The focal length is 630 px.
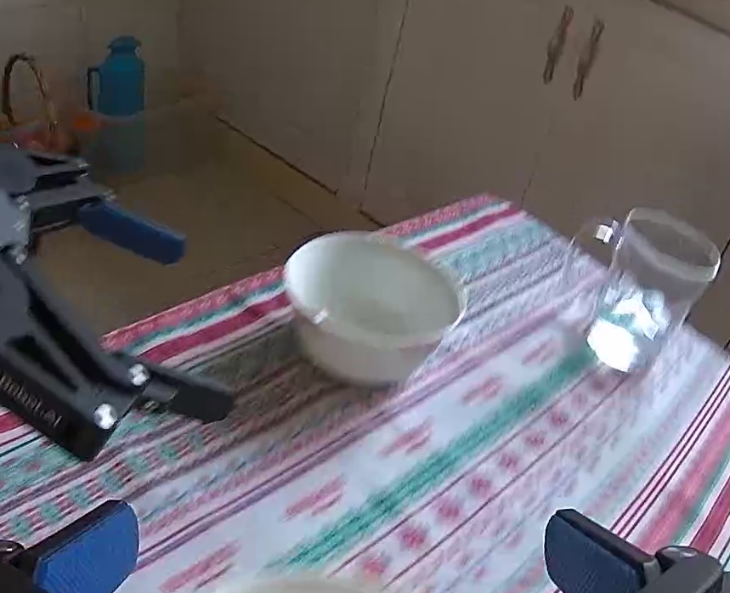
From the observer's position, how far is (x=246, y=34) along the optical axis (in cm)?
151.7

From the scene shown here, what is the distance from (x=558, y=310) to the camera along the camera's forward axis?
48.7cm

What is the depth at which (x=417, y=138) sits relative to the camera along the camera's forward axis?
1.26 meters

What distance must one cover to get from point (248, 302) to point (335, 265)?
0.07 metres

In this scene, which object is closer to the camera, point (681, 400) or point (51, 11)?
point (681, 400)

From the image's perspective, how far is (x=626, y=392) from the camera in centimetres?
42.3

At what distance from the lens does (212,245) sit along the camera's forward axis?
1.42m

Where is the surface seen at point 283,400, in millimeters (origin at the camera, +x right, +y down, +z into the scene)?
(-47, 59, 357)

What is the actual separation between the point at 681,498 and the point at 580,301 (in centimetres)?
19.7

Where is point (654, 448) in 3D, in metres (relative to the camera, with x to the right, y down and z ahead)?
(0.194, 0.097, 0.382)

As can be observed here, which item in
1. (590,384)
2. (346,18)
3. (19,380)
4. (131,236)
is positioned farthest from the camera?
(346,18)

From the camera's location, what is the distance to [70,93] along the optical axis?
1543 millimetres

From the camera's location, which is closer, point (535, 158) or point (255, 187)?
point (535, 158)

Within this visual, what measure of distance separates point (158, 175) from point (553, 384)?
1.44m

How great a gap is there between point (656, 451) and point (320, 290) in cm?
24.6

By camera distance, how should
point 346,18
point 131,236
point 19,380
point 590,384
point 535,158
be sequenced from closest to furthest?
point 19,380 → point 131,236 → point 590,384 → point 535,158 → point 346,18

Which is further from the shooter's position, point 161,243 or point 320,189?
point 320,189

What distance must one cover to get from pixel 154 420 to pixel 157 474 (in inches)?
1.44

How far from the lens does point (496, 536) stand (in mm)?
308

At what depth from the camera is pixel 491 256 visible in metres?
0.53

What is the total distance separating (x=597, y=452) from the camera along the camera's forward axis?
371 millimetres

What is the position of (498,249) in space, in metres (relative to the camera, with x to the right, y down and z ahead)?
(0.116, -0.042, 0.545)

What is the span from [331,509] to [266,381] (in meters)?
0.09
